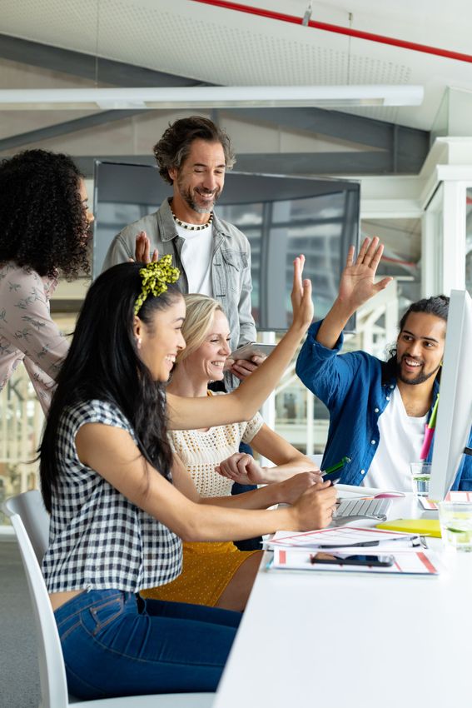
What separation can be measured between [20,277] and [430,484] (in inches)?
49.8

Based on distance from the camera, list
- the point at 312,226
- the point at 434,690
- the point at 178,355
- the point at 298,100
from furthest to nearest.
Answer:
1. the point at 312,226
2. the point at 298,100
3. the point at 178,355
4. the point at 434,690

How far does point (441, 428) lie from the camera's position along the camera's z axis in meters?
1.47

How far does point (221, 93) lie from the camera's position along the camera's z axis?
165 inches

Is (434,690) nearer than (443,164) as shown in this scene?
Yes

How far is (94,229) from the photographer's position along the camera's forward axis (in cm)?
486

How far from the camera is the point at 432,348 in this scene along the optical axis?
8.79ft

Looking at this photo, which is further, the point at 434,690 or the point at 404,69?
the point at 404,69

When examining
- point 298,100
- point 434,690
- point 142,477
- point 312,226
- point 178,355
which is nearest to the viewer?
point 434,690

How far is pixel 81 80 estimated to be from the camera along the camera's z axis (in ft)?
18.8

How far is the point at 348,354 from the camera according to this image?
8.98 feet

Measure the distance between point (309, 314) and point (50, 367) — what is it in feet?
2.38

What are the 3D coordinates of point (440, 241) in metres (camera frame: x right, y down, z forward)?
(1.23, -0.68, 5.28)

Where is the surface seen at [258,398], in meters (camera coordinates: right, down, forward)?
(0.05, 0.10, 2.02)

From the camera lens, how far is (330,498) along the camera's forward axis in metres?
1.61

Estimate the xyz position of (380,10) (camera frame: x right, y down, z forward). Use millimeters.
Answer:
(690, -1645, 4203)

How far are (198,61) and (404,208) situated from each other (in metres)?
1.60

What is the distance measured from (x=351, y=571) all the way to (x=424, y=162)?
472 cm

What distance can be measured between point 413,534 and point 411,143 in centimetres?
450

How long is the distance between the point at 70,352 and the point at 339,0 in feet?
10.5

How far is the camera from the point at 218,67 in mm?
5426

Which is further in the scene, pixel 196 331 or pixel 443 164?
pixel 443 164

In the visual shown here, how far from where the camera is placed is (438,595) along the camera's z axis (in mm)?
1173
